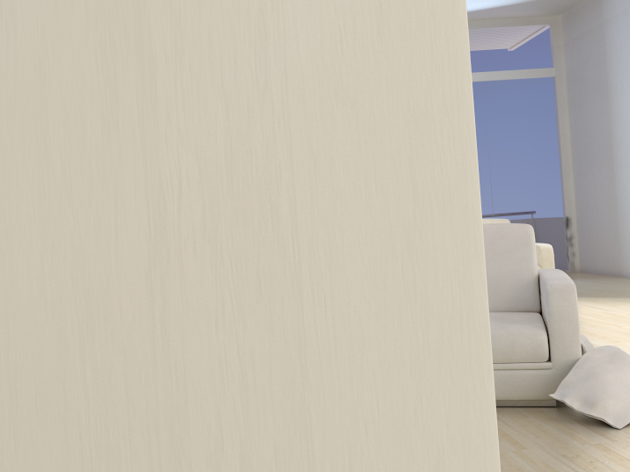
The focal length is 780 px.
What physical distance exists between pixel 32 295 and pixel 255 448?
227mm

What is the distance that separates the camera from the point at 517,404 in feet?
12.3

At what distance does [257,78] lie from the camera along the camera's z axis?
2.17 ft

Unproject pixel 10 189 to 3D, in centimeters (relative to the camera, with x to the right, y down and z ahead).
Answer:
(-25, -4, 64)

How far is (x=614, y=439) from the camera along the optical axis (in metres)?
3.15

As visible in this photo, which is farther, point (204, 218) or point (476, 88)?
point (476, 88)

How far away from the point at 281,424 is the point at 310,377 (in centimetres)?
5

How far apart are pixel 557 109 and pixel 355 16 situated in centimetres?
1106

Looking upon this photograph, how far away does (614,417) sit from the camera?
3.34m

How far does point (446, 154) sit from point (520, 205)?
10.7 m

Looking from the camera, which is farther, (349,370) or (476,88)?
(476,88)

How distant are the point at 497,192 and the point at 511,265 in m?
6.95

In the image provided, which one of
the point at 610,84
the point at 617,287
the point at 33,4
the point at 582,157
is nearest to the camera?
the point at 33,4

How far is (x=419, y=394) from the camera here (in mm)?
679

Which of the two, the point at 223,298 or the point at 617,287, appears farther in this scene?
the point at 617,287

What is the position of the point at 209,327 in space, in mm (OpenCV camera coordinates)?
(-89, 77, 657)

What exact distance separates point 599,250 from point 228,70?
10537 millimetres

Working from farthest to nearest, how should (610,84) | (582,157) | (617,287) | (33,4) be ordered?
(582,157)
(610,84)
(617,287)
(33,4)

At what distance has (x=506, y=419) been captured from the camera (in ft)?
11.6

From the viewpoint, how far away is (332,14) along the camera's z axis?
67 centimetres

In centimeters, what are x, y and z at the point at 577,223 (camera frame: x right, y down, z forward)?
(362, -17, 1105)

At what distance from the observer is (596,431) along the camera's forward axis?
328 centimetres

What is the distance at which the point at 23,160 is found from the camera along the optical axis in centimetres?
64
